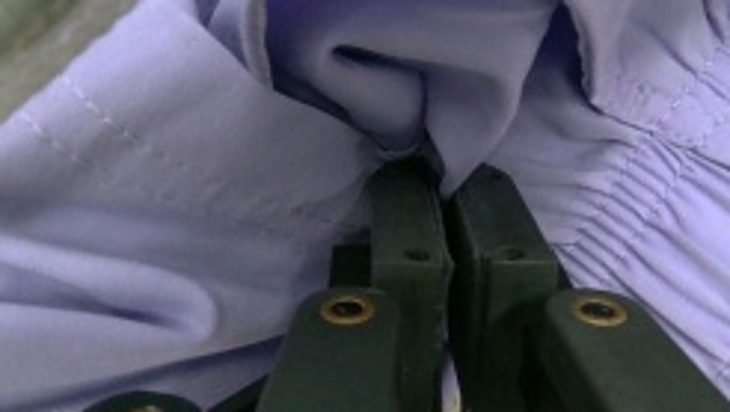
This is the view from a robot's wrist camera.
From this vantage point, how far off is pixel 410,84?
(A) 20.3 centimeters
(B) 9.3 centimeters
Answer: B
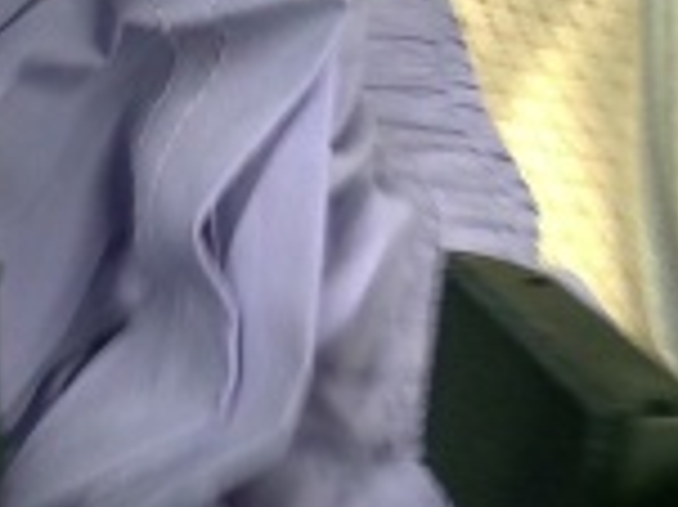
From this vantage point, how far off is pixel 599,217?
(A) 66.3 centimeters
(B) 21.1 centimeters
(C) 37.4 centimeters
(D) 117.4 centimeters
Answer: B
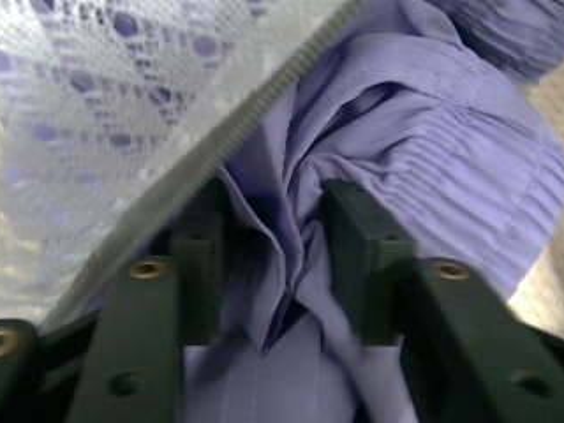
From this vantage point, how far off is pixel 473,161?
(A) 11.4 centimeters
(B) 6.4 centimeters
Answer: A
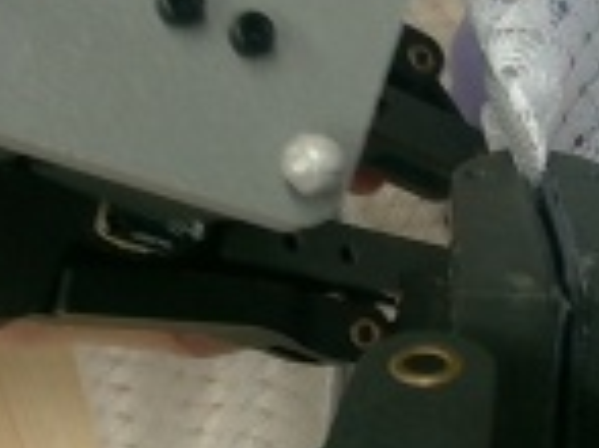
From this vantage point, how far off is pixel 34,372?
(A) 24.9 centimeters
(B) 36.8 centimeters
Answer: A
